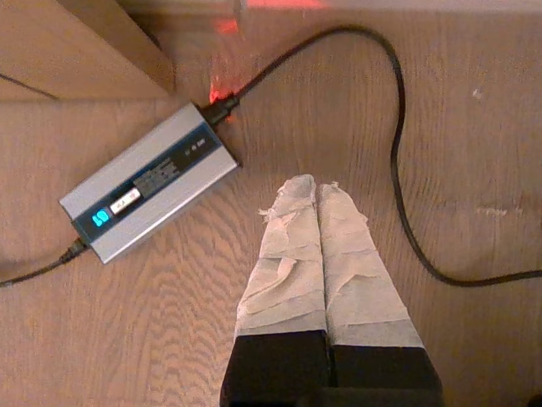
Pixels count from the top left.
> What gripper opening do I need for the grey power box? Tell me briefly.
I'd say 10.1 cm.
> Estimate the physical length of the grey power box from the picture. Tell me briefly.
Probably 21.0 cm.
